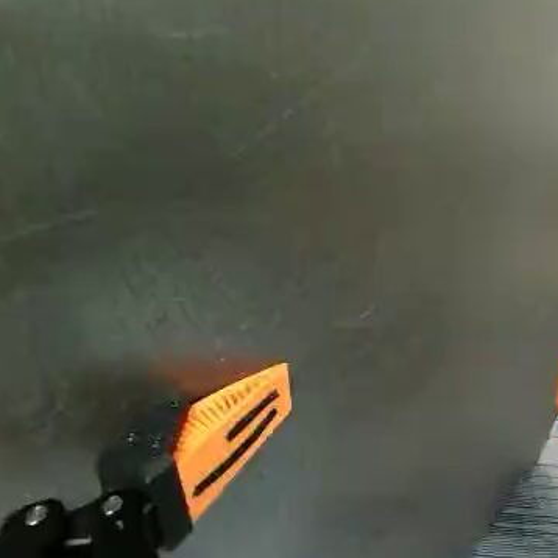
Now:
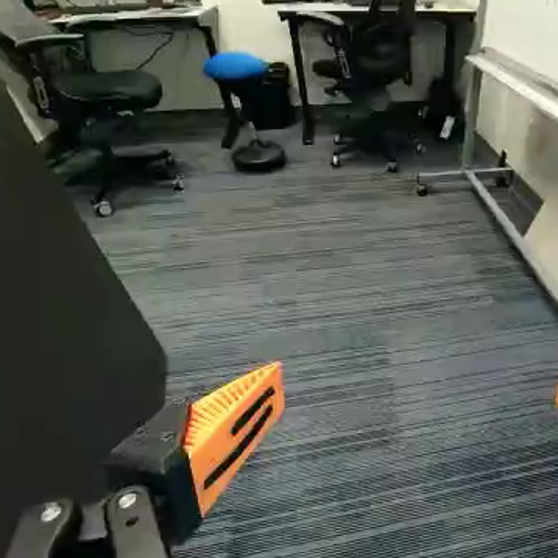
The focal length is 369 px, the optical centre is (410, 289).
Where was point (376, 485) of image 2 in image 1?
out of view
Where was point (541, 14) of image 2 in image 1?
out of view
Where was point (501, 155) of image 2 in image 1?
out of view
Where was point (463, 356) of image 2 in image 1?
out of view
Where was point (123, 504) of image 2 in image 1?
on the gripper
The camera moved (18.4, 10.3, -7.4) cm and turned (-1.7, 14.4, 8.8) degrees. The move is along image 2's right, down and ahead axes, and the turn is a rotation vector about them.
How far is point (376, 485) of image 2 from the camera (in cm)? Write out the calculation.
Match in image 1: out of view, so can't triangulate
Depth ≈ 92.1 cm
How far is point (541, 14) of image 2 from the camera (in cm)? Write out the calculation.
Match in image 1: out of view, so can't triangulate
Depth ≈ 118.6 cm
